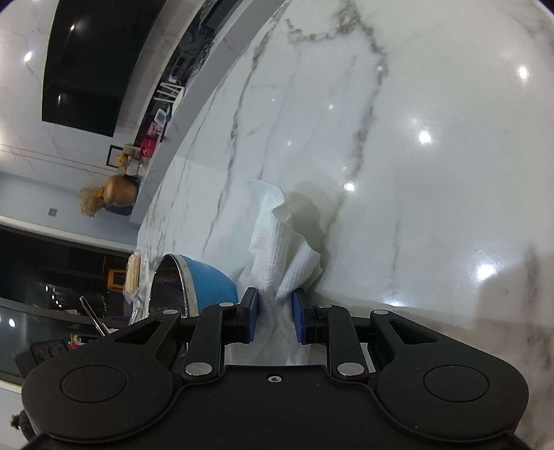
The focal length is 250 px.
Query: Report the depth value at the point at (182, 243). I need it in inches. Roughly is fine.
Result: 16 inches
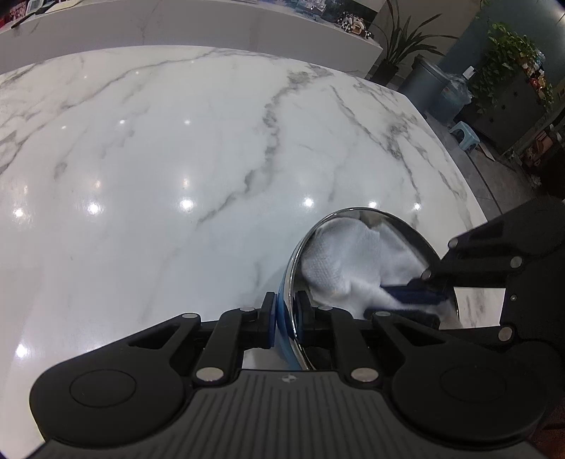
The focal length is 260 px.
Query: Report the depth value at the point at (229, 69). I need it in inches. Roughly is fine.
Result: 13 inches
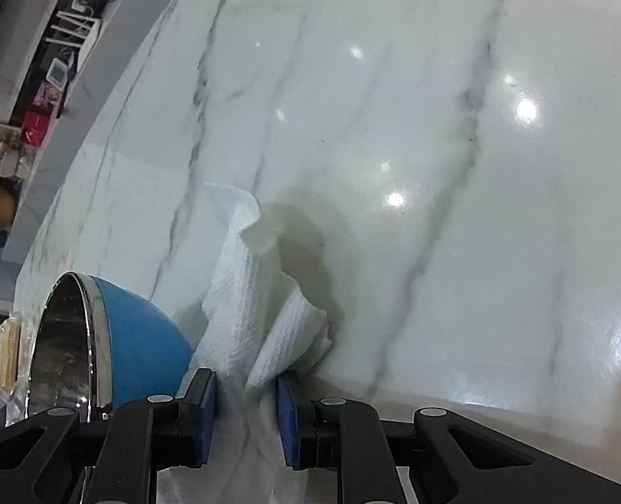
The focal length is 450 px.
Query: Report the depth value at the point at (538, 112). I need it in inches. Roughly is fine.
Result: 5 inches
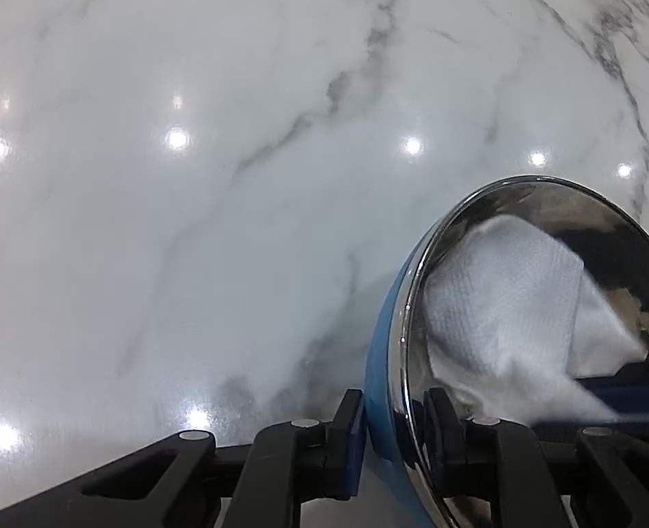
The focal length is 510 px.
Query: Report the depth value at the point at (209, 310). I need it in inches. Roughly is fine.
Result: 7 inches
